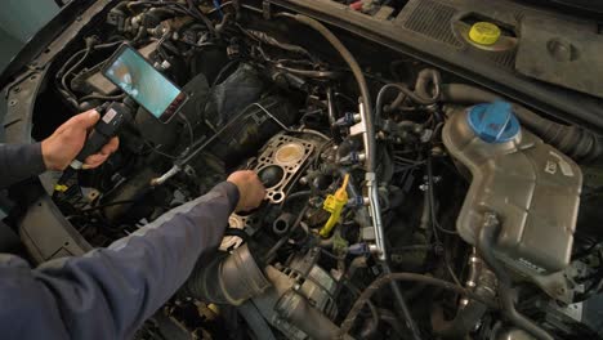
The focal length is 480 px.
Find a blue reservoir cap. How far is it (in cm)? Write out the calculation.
Location: (494, 121)
Edges: (467, 115), (518, 128)
Size in pixels = √((518 − 467)² + (128 − 115)²) = 53 px
Actual size ≈ 7.0 cm
Distance = focal length × actual size ÷ size in pixels = 480 × 7.0 ÷ 53 = 63.4 cm
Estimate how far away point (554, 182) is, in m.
0.620
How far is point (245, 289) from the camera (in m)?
0.699
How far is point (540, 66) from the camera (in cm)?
71.1
